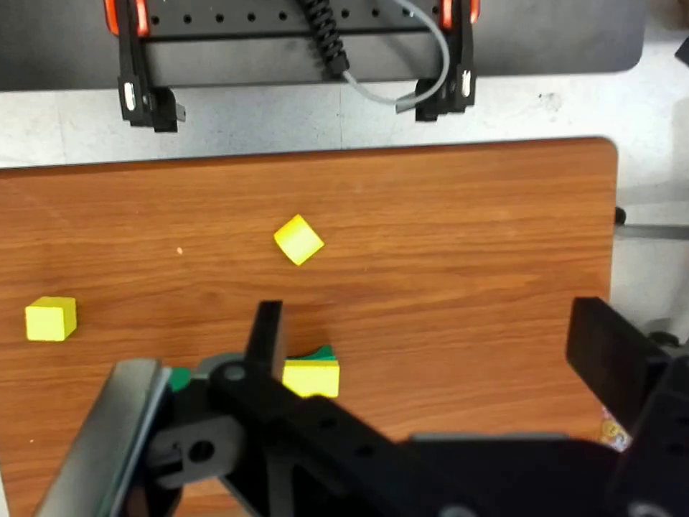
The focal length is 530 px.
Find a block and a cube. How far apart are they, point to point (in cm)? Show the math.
Block: pixel (312, 378), depth ≈ 46.2 cm
Cube: pixel (49, 321), depth ≈ 42.7 cm
Gap in the image plane ≈ 21.8 cm
Depth gap = 46.2 − 42.7 = 3.5 cm
Distance = √(gap in the image plane² + depth gap²) = √(21.8² + 3.5²) = 22.1 cm
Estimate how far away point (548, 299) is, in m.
0.511
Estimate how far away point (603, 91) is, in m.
1.270
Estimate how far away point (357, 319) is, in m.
0.497
